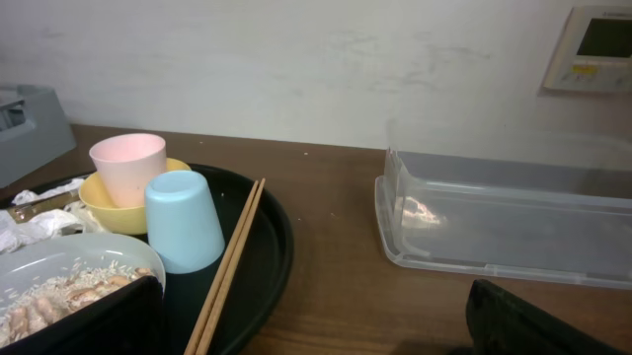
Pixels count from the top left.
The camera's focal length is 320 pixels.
Operator: If a marble started at the blue cup at (188, 243) and rolled straight toward the right edge of the photo, would it cross the photo's centre line?
Robot: yes
Operator: If someone accidentally deleted half the image and the blue cup at (188, 243) survived, which half went, left or right?
Robot: right
Operator: Suppose this photo were printed on window glass so it reads correctly from indoors. Seen from outdoors, is the food at (57, 297) to the left or right of the wooden chopstick at (194, 340)?
Robot: right
Operator: With pixel x growing to the right, is the gripper's x-coordinate smaller or larger than the food at (57, 297)'s in the camera image?
Robot: larger
Operator: Splitting the image down the middle, would the left piece hold less or more of the wooden chopstick at (194, 340) than the right piece?
Robot: more
Operator: Suppose a haze effect is added that grows stronger toward the bottom of the picture; which of the blue cup at (188, 243) or the food at (57, 297) looks hazier?
Robot: the food
